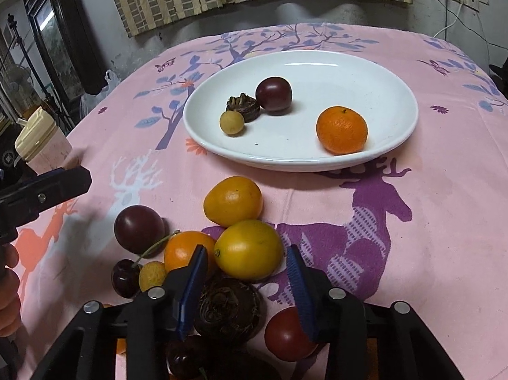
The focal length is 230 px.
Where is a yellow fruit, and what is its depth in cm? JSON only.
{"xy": [235, 199], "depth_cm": 14.5}
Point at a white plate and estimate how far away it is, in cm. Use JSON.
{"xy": [322, 79], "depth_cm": 26.5}
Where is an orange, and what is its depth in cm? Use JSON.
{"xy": [342, 132], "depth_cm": 15.7}
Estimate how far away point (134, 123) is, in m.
0.320
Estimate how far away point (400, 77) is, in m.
0.251
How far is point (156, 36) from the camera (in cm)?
99.9
